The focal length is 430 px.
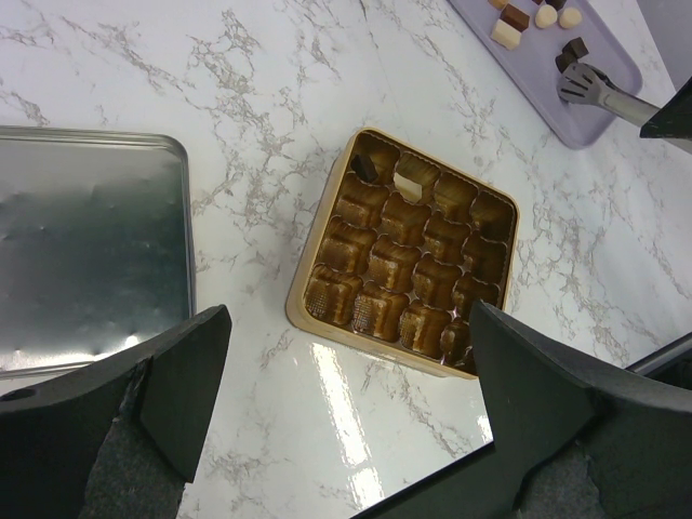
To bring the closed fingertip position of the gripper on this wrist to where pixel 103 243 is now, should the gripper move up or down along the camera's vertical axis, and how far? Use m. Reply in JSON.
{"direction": "up", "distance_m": 0.032}

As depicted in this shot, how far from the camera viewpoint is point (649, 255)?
55.2 cm

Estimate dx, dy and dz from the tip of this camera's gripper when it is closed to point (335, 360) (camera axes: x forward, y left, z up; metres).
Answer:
(0.226, 0.013, -0.069)

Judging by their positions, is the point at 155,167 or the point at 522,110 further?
the point at 522,110

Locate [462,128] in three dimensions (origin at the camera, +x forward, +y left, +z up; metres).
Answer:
(0.487, -0.127, 0.154)

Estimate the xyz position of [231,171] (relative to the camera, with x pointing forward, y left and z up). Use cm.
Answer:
(37.9, 10.8, 8.1)

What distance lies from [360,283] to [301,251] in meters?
0.063

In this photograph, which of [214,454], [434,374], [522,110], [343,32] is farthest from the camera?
[522,110]

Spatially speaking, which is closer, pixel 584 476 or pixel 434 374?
pixel 584 476

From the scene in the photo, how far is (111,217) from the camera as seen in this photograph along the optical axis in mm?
335

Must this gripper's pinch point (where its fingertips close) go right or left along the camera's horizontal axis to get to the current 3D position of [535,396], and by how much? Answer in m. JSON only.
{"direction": "right", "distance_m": 0.043}

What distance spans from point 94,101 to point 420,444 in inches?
16.21

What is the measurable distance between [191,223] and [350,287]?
0.145 meters

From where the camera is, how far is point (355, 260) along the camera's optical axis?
1.257ft

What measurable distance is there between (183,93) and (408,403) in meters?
0.349

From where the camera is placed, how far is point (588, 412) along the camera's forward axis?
7.3cm

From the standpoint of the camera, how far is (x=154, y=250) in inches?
13.38

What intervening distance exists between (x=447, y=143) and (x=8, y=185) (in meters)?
0.405

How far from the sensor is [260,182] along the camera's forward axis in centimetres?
38.7

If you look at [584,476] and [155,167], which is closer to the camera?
[584,476]

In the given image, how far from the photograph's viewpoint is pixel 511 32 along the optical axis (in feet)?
1.725

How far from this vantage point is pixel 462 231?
0.405 meters

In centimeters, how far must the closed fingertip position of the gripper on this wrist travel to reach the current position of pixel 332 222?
22.2

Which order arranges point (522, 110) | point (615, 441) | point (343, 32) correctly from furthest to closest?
point (522, 110)
point (343, 32)
point (615, 441)

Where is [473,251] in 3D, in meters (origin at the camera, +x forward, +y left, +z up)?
(0.410, -0.117, 0.010)

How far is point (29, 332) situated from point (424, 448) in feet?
1.088

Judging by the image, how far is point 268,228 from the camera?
1.246 ft
